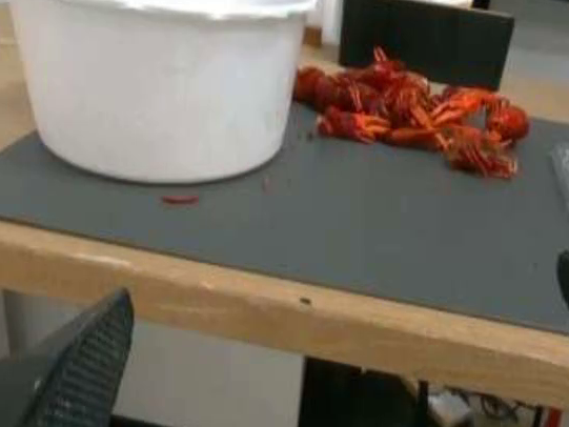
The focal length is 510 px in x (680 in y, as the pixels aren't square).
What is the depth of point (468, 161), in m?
0.42
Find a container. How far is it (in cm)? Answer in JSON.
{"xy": [161, 62], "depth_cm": 29.3}
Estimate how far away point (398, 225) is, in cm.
33.4
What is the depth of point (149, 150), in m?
0.32
